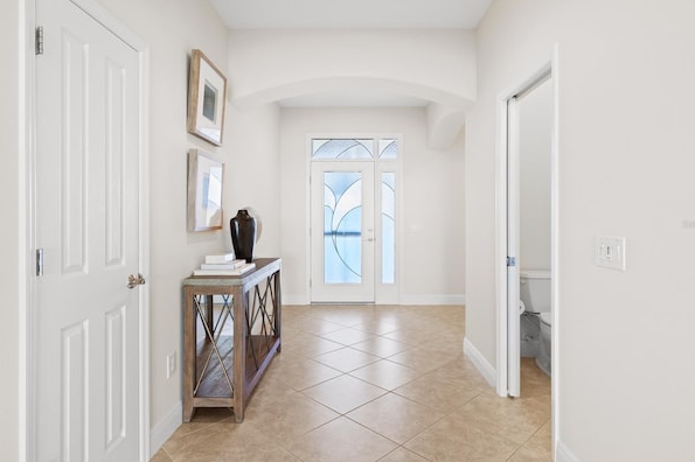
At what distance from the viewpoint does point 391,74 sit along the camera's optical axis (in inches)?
120

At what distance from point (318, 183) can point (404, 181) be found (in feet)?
3.91

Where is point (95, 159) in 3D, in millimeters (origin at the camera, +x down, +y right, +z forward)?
(-290, -1015, 1533)

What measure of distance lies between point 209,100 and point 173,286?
1253 millimetres

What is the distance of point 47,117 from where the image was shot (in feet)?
4.22

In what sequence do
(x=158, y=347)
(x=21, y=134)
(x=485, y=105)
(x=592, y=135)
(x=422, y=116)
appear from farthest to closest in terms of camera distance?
(x=422, y=116), (x=485, y=105), (x=158, y=347), (x=592, y=135), (x=21, y=134)

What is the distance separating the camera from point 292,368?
309 cm

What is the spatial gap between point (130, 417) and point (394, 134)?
14.4 feet

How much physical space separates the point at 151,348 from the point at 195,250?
0.68m

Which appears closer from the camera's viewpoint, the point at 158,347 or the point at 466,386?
the point at 158,347

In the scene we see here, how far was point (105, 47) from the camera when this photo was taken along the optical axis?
1.57m

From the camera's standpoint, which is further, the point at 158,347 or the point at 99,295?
the point at 158,347

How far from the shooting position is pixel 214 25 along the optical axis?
9.08 ft

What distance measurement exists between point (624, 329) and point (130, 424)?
2.14 metres

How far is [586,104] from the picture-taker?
1587mm

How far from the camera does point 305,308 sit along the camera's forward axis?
5.09 m

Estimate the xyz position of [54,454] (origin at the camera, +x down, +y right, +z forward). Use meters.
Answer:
(0.79, -1.03, 1.36)

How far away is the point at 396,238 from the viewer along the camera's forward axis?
5240 millimetres

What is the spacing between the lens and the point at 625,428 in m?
1.40

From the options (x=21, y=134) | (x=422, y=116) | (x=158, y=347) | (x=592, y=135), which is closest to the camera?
(x=21, y=134)

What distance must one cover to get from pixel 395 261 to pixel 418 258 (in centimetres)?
33

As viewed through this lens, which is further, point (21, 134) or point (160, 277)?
point (160, 277)

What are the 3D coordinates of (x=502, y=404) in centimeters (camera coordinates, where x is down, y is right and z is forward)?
(112, 101, 248)
